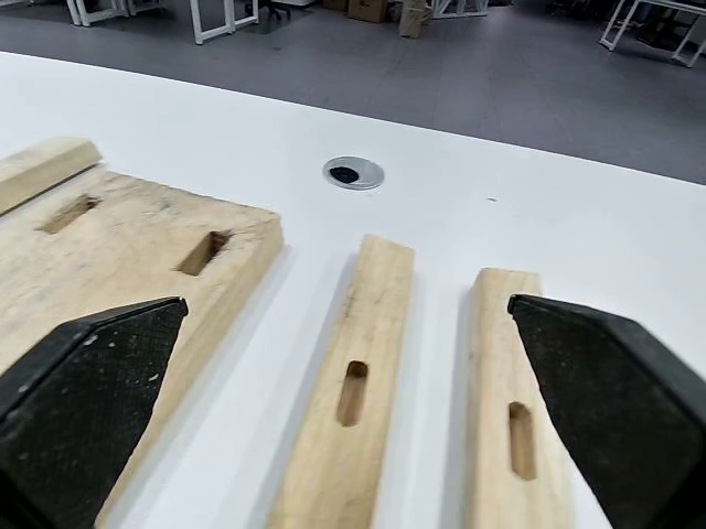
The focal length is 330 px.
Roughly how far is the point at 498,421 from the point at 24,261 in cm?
24.4

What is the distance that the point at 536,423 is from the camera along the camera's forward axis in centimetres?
14.5

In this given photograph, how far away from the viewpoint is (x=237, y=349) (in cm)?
17.9

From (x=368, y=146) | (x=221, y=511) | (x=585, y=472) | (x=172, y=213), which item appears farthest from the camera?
(x=368, y=146)

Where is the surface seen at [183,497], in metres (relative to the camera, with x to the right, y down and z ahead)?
(-0.066, 0.085, 0.133)

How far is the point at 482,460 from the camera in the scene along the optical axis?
0.133 metres

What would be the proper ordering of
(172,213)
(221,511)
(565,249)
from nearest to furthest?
(221,511)
(172,213)
(565,249)

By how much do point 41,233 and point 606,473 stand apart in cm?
26.2

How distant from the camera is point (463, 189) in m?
0.319

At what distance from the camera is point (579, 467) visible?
0.068 meters

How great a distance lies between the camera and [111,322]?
68mm

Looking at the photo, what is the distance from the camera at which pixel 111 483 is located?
0.216 feet

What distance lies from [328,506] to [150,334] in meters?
0.085

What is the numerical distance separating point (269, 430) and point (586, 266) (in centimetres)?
25.5

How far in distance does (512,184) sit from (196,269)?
299 millimetres

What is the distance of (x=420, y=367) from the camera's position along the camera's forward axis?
0.603ft

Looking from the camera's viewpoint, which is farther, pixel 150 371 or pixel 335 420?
pixel 335 420

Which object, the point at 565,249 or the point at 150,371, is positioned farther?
the point at 565,249

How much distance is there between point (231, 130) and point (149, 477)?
324mm

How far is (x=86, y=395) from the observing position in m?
0.060

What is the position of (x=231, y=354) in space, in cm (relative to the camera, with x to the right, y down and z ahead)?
(-6.3, 3.7, 17.7)

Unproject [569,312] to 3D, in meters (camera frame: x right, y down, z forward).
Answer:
(0.048, 0.006, 0.073)

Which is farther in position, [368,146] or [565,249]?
[368,146]
